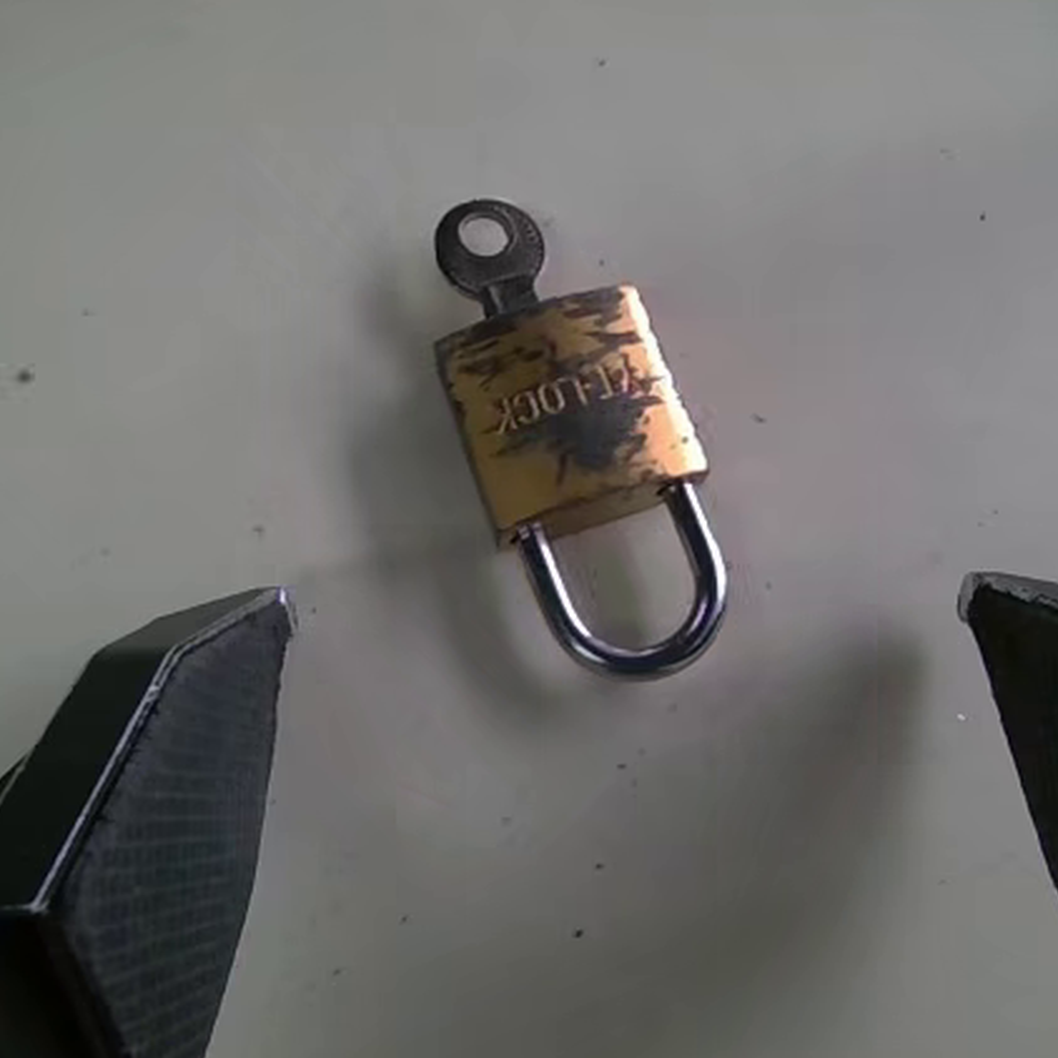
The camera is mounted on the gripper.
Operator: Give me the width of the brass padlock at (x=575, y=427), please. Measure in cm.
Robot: 2.2 cm.
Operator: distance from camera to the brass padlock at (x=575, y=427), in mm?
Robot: 101 mm.
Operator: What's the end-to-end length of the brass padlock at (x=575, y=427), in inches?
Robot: 2.3 in.
